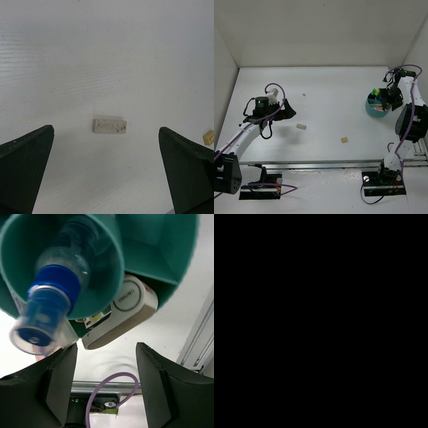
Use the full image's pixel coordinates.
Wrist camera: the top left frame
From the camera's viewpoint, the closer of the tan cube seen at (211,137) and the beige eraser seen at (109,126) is the beige eraser.
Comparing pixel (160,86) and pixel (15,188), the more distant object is pixel (160,86).
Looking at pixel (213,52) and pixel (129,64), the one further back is pixel (213,52).
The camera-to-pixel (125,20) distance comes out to 286 mm.
